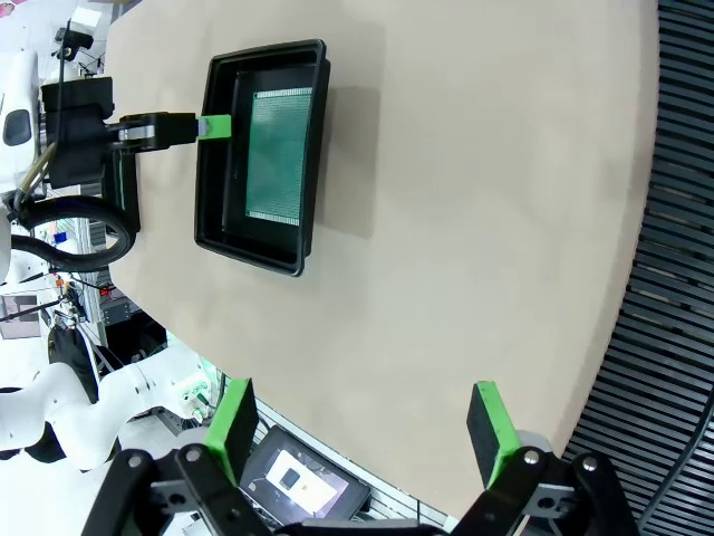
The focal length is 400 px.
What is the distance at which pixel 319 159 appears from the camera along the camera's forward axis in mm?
324

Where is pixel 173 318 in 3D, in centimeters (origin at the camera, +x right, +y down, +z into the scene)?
(-31.3, 6.7, 63.3)

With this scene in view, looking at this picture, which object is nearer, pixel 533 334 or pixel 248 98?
pixel 533 334

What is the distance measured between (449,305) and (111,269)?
820 millimetres

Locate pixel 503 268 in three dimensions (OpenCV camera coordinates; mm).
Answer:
(106, -8, 274)

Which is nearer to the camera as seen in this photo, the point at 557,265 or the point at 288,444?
the point at 557,265

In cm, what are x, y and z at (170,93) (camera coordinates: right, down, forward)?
(-27.0, -27.0, 49.1)

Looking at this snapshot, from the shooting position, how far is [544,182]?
24.1 cm

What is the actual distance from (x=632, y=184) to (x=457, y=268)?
14.3cm

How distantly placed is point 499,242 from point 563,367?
104 mm

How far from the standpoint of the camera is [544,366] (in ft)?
0.883

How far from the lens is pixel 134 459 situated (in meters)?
0.087

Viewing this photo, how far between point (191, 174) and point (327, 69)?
28.5cm

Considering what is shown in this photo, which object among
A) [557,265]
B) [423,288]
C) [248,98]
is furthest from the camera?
[248,98]

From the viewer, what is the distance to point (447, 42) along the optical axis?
0.832 feet

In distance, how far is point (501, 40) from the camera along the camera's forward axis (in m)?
0.230

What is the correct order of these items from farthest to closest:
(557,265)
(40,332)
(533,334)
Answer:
(40,332), (533,334), (557,265)

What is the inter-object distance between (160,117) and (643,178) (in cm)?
34.2

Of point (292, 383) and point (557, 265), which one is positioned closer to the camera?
point (557, 265)

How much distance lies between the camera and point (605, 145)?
0.686 feet

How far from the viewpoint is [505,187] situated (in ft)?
0.848

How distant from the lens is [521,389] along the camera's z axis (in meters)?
0.285

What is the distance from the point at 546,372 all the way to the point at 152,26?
714 mm
